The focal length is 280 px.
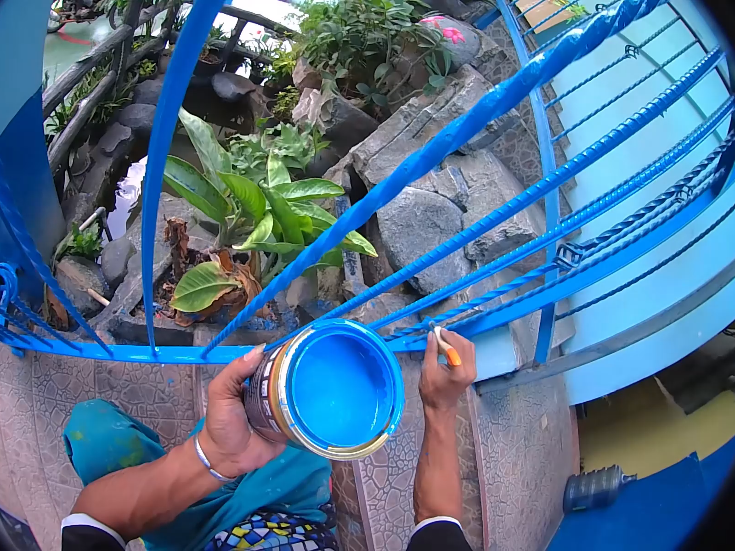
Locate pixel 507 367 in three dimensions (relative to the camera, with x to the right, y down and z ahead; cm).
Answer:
(37.0, 24.2, 65.1)

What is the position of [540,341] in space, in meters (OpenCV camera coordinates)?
(0.446, 0.170, 0.612)

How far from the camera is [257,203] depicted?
38.3 centimetres

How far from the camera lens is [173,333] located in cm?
60.5

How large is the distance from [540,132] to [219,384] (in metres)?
0.93

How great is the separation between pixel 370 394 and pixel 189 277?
549 millimetres

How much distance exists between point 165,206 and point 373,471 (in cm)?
135.9

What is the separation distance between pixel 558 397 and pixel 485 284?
1.23 metres

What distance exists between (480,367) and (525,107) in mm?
1106

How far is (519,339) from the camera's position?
0.69 metres

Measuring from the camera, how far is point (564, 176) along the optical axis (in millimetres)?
155

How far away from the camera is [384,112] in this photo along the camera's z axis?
1203 mm

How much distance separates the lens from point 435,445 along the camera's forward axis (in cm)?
39.1

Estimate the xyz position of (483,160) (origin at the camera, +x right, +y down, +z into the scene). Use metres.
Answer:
(0.348, -0.333, 0.732)

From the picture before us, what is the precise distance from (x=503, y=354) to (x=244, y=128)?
297.2cm

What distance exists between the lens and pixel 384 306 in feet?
2.33

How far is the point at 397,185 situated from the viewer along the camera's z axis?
136 millimetres

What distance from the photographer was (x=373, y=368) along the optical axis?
256mm
